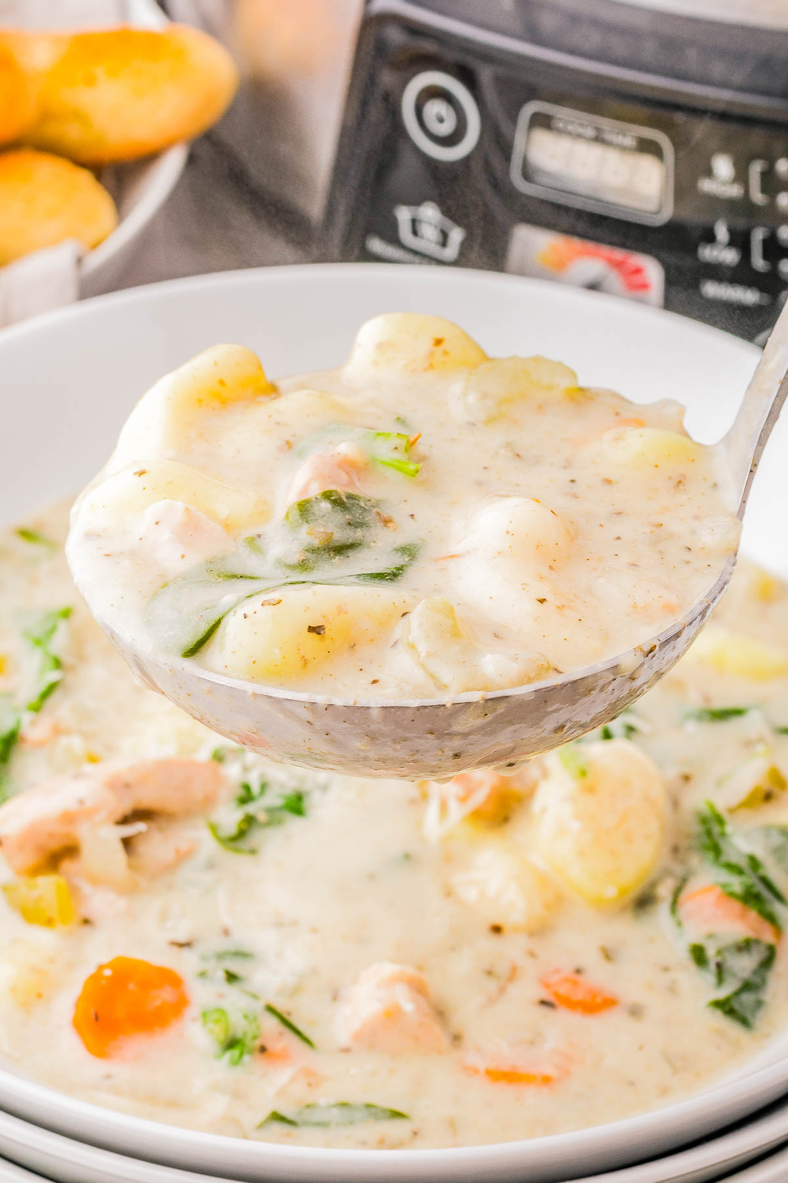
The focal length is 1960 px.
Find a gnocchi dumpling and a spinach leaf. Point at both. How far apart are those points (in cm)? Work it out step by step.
Gnocchi dumpling: at (300, 628), depth ~ 27.0 cm
Spinach leaf: at (228, 589), depth ~ 28.3 cm
Gap across the image ~ 1.2 cm
Depth gap = 28.3 - 27.0 = 1.3 cm
Total distance = sqrt(gap across the image**2 + depth gap**2) = sqrt(1.2**2 + 1.3**2) = 1.8 cm
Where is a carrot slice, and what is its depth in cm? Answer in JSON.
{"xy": [127, 1003], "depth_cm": 31.1}
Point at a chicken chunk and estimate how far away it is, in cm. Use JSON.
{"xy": [390, 1011], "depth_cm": 30.8}
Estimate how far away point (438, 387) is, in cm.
32.9
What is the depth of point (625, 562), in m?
0.291
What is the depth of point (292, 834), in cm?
34.7
